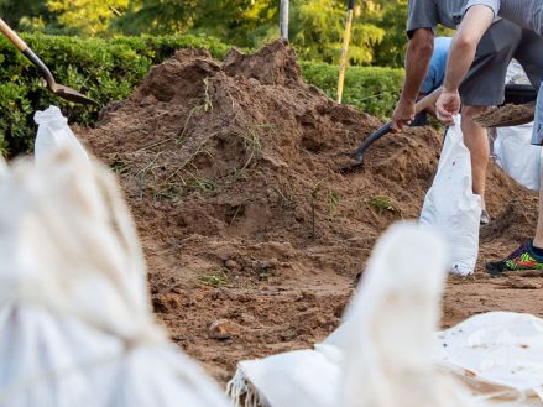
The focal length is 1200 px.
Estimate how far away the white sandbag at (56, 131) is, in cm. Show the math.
Edge pixels: (35, 155), (78, 140)
True size ~ 20.6 cm
Size in pixels = sqrt((78 - 35)**2 + (155 - 140)**2) = 46 px
Depth = focal length * true size / size in pixels = 1200 * 20.6 / 46 = 537.4 cm
